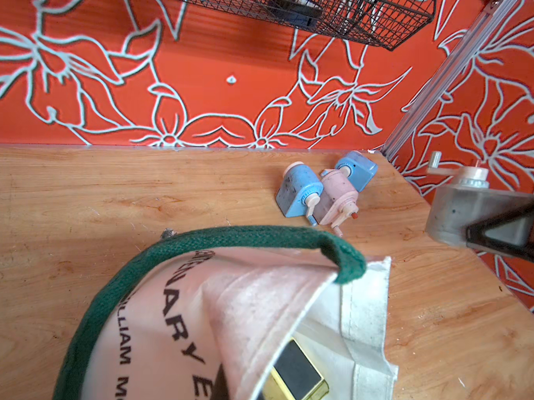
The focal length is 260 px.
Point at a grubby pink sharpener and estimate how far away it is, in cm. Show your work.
Pixel: (335, 207)
Opposite edges: (320, 199), (357, 207)
Apparent size = √((357 - 320)² + (207 - 199)²) = 38 px
Physical size ≈ 6.6 cm
Distance from the camera = focal length · physical size / apparent size = 260 · 6.6 / 38 = 45.2 cm
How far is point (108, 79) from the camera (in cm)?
44.9
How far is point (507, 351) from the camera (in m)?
0.45
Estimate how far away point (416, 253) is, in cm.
54.7
